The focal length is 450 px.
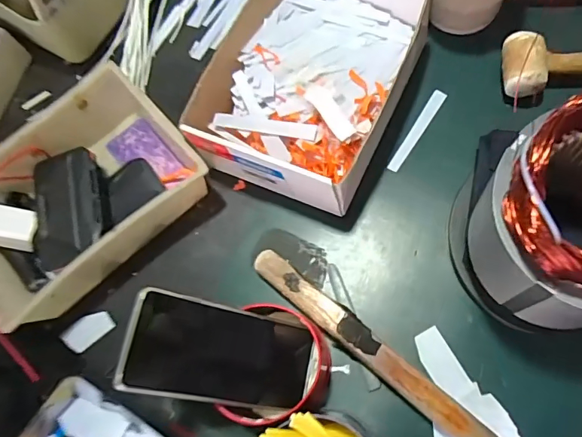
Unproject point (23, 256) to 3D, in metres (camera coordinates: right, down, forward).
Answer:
(-0.283, 0.044, 0.516)

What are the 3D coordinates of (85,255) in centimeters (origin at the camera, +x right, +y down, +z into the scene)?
(-19.6, 3.9, 45.9)

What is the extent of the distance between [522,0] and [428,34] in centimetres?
11.2

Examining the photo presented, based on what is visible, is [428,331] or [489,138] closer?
[428,331]

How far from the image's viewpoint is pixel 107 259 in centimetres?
48.7

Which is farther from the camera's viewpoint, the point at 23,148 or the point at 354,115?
the point at 23,148

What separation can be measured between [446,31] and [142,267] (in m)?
0.44

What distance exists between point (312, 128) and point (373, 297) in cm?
18.0

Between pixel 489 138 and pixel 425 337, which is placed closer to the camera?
pixel 425 337

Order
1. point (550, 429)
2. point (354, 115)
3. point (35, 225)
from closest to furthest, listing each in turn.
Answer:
point (550, 429)
point (354, 115)
point (35, 225)

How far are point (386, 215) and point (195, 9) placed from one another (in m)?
0.37

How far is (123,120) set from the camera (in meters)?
0.56

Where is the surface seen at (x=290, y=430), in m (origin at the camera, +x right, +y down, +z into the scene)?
(0.000, 0.171, 0.348)

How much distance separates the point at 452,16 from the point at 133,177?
39.3 cm

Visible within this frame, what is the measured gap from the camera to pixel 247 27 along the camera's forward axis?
1.743 feet

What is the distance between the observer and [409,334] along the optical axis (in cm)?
42.3

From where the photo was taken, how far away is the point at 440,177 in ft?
1.57

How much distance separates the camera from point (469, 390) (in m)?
0.39

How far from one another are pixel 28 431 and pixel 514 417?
1.461 ft

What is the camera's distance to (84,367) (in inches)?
19.05

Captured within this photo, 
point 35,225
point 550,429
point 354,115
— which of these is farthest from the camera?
point 35,225

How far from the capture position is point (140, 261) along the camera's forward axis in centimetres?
50.7

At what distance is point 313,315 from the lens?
426 mm
